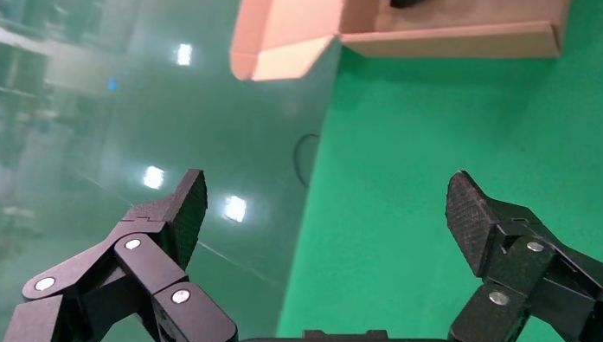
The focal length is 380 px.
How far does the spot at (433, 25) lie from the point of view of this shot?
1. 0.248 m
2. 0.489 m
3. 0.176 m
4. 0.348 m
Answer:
4. 0.348 m
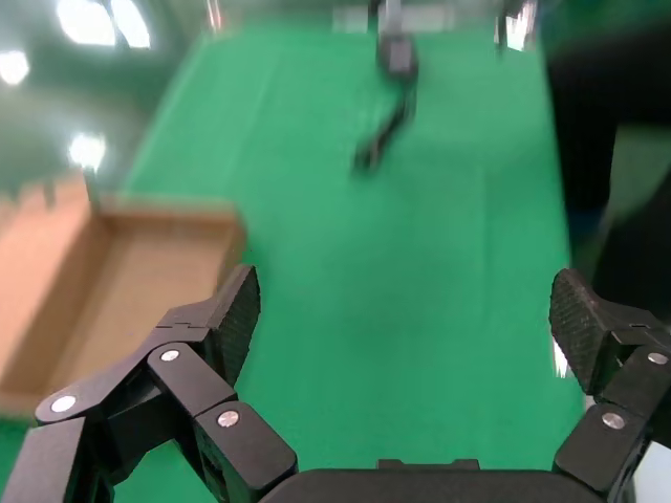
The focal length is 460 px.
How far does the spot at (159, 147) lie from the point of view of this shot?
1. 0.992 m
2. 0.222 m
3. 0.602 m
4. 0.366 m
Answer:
3. 0.602 m
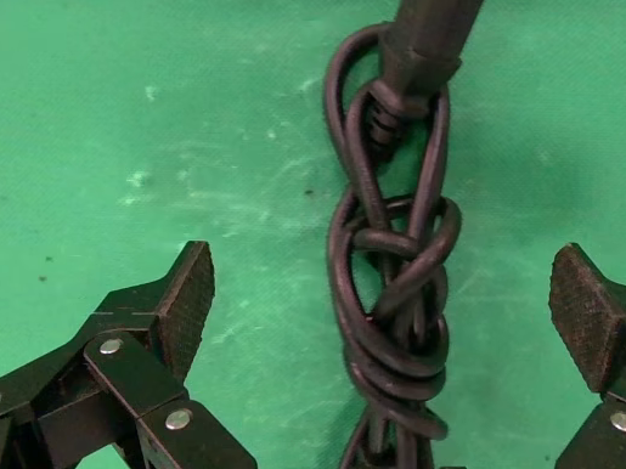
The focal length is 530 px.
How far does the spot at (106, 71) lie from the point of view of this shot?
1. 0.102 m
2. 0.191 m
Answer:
2. 0.191 m
